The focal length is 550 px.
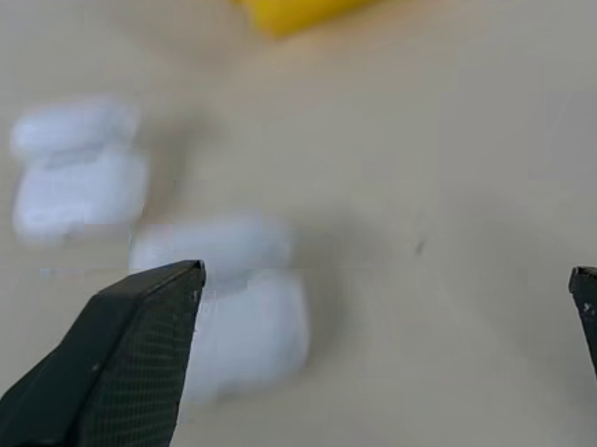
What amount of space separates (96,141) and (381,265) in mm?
118

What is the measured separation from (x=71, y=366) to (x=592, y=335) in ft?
0.269

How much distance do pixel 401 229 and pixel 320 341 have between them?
0.051 m

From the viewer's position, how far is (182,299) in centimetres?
9.4

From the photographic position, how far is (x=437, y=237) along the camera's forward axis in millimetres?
188

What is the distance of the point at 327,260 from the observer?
193 mm

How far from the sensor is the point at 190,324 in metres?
0.099

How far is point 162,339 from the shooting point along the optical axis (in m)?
0.083

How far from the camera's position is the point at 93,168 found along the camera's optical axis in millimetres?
214

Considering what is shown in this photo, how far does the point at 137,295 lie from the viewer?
0.258 feet

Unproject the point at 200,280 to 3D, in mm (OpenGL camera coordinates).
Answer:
(-18, -11, -105)

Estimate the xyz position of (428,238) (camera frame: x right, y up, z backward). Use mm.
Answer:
(45, -5, -188)

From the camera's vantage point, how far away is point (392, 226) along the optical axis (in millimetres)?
196

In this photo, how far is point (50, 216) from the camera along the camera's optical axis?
21.6cm

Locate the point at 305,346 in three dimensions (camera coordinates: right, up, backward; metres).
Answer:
(0.002, -0.039, -0.172)

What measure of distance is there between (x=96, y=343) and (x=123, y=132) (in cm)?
16.9

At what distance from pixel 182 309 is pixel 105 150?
141 mm
